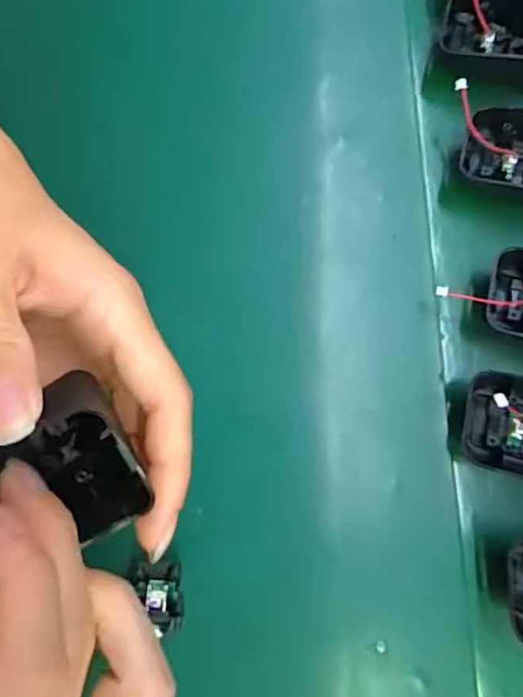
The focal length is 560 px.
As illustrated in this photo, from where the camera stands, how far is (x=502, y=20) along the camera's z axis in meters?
0.29

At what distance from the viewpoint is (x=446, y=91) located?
292mm

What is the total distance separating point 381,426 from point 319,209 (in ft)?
0.36

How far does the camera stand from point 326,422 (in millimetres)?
267

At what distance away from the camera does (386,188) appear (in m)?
0.28

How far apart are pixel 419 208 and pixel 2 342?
211mm

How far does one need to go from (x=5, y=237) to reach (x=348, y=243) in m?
0.17

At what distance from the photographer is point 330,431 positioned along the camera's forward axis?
0.27 meters

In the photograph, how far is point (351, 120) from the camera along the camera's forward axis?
29.0 centimetres

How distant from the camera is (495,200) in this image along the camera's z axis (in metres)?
0.30

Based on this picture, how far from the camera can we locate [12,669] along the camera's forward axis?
12.8 centimetres

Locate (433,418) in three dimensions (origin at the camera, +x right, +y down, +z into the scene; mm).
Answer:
(79, 29, 267)

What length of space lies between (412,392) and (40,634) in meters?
0.19

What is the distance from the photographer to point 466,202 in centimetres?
29.9

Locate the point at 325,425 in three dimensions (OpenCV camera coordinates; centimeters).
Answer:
(2.9, 3.2, 26.7)

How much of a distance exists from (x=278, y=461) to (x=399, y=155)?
6.59 inches

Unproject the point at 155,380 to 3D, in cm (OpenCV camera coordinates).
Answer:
(-3.4, 0.8, 17.6)
